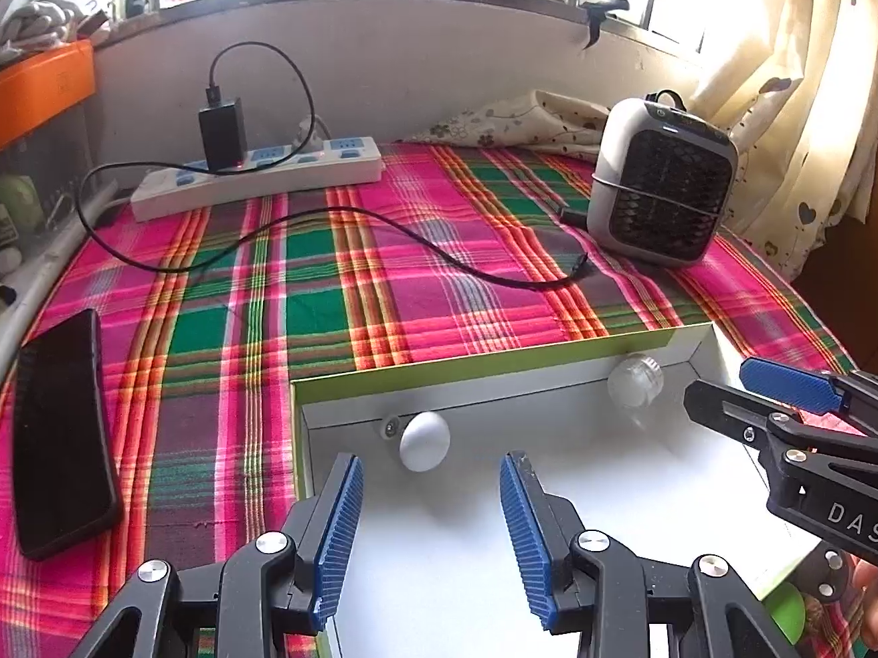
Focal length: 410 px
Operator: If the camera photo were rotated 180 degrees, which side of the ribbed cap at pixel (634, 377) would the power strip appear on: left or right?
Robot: Right
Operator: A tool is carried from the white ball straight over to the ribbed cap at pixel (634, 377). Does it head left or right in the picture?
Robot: Right
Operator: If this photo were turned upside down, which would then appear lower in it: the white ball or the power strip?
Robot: The power strip
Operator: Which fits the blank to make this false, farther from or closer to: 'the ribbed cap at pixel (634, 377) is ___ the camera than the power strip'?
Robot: Farther from
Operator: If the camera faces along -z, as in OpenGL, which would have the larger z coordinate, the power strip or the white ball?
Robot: The white ball
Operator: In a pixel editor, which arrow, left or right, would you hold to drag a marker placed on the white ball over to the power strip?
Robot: Left
